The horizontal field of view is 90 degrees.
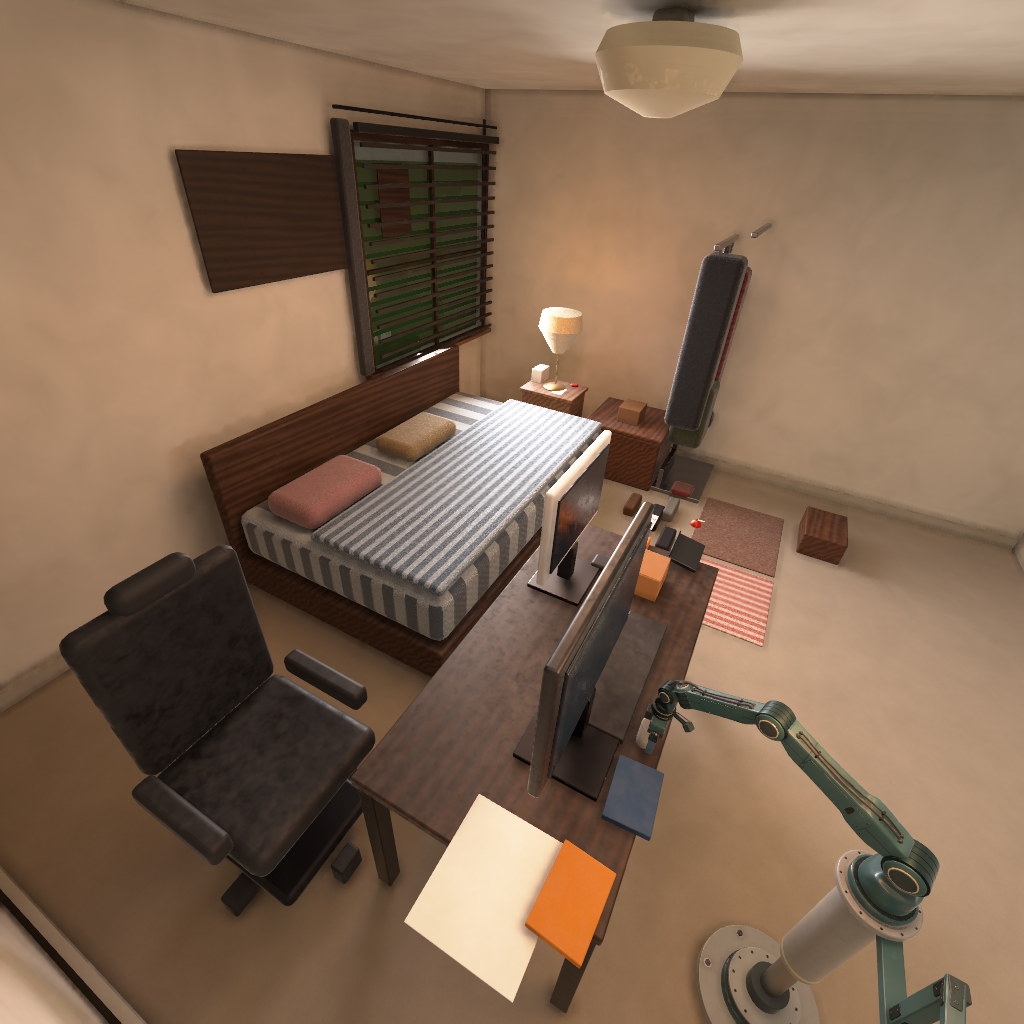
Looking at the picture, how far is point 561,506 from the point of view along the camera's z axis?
1.80m

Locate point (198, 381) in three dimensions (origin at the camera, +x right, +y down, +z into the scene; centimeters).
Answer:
(-172.0, -71.6, 281.7)

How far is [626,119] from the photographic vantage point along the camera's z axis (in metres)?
3.81

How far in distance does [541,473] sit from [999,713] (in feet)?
9.17

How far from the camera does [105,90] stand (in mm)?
2098

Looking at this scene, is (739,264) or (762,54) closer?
(762,54)

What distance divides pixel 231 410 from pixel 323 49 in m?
2.06

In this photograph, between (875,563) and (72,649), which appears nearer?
(72,649)

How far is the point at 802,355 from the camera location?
157.67 inches

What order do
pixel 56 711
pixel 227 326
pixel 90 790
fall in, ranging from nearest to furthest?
pixel 90 790 < pixel 56 711 < pixel 227 326

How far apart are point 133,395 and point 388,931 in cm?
262.3

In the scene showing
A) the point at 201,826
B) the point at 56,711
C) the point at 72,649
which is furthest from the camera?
the point at 56,711

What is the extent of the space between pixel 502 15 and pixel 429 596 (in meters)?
2.34

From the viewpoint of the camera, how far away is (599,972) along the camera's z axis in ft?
5.78

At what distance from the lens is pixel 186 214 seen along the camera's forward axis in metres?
2.51

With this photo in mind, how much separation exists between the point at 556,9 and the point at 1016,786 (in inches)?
148.58

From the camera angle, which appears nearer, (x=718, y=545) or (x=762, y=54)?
(x=762, y=54)

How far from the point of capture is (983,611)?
3.35 meters

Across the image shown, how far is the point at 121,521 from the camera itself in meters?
2.69

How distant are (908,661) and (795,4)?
313.4 cm

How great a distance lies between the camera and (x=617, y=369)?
4766mm

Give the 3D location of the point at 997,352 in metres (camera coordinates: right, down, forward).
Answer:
(3.269, -1.074, 3.456)

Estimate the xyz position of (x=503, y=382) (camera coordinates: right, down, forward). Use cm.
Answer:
(-9.0, -136.8, 542.4)
